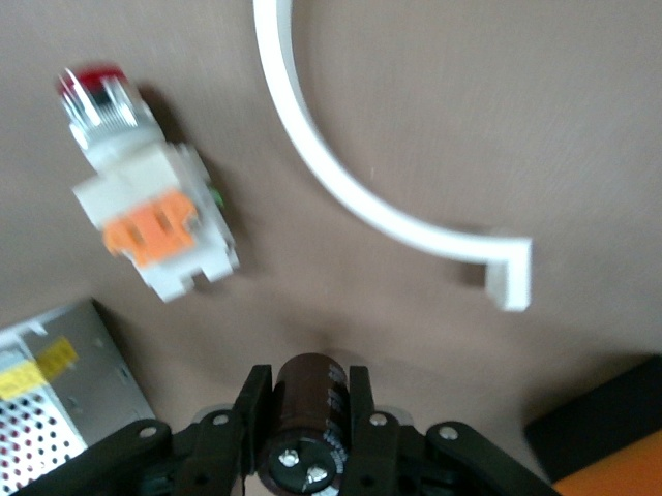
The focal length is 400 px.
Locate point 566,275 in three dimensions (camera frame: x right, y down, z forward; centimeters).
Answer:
(9.3, 0.9, 15.9)

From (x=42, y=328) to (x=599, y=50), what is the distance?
226 millimetres

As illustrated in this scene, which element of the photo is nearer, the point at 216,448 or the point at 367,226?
the point at 216,448

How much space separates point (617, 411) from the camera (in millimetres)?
158

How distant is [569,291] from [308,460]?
0.119 m

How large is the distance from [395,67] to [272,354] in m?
0.127

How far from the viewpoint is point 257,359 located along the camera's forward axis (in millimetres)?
178

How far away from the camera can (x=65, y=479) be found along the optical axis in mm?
91

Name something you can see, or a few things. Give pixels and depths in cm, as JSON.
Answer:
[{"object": "capacitor", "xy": [306, 413], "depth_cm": 12.9}]

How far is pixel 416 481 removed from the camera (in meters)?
0.107

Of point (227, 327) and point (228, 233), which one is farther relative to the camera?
point (227, 327)

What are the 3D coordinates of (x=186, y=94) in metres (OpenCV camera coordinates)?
(-0.056, -0.060, 0.152)

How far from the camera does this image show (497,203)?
15.4cm

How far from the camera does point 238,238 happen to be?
0.165 meters

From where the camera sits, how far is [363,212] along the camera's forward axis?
133 mm

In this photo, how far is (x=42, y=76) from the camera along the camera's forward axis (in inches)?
6.10

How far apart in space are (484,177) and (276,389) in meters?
0.113

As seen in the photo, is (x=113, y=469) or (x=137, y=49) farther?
(x=137, y=49)
